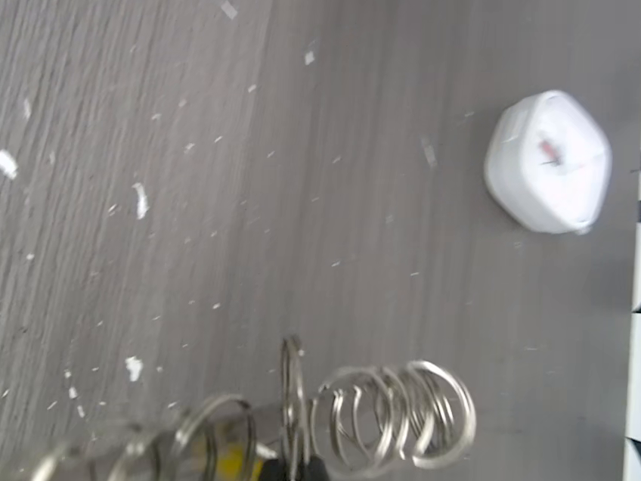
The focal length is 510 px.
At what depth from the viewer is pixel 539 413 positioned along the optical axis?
1.495ft

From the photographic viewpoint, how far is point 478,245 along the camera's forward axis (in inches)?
16.04

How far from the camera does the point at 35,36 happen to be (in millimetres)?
216

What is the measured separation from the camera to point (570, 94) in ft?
1.620

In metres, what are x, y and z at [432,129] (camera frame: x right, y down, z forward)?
(0.081, -0.078, 0.374)

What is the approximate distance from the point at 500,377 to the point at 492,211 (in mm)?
124

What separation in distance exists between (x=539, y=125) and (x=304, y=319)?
0.785ft

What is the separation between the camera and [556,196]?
403mm

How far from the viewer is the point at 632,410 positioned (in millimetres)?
582

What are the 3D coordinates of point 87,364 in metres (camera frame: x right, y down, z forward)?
(-0.109, 0.053, 0.234)

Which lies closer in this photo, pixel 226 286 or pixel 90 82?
pixel 90 82

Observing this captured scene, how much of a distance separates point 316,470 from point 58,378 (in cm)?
18.2

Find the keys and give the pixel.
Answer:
(227,460)

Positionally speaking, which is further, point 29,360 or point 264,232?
point 264,232

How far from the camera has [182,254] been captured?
0.261 metres

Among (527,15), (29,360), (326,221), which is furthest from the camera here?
(527,15)

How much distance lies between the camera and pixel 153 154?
0.820 feet

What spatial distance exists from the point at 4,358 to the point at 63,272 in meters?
0.040
